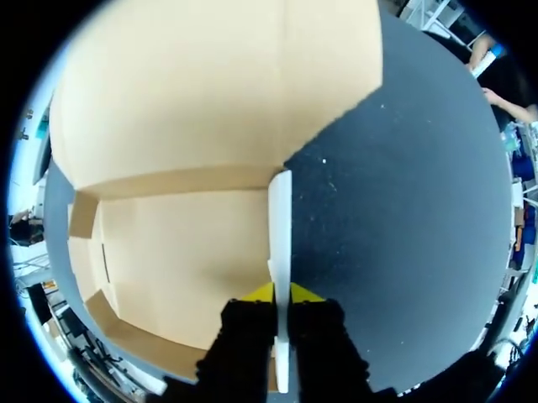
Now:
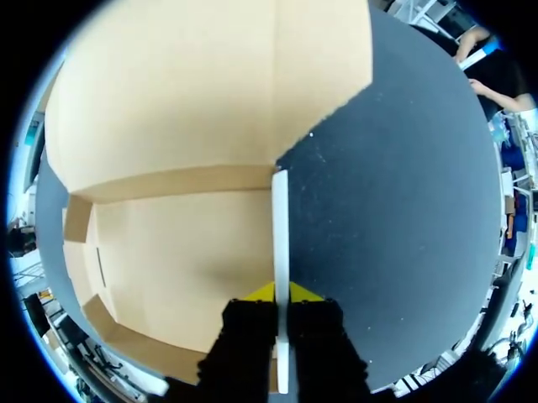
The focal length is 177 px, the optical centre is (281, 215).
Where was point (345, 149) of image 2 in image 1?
[353, 153]
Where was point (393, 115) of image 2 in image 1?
[403, 120]
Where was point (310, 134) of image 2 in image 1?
[318, 137]
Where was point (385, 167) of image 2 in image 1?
[392, 172]
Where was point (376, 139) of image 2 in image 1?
[384, 144]
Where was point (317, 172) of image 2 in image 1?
[323, 175]
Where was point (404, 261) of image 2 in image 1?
[408, 268]
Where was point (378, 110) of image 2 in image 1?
[387, 114]
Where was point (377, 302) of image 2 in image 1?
[378, 309]
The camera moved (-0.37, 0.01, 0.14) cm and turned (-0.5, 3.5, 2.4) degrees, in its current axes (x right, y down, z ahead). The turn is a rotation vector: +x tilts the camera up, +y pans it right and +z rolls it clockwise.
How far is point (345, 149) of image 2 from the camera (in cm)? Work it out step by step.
Match in image 1: (353, 153)
Lens distortion: too large to triangulate
Depth by eye: about 11.3 cm
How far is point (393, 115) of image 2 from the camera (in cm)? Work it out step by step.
Match in image 1: (403, 120)
Lens distortion: too large to triangulate
Depth by eye: about 11.5 cm
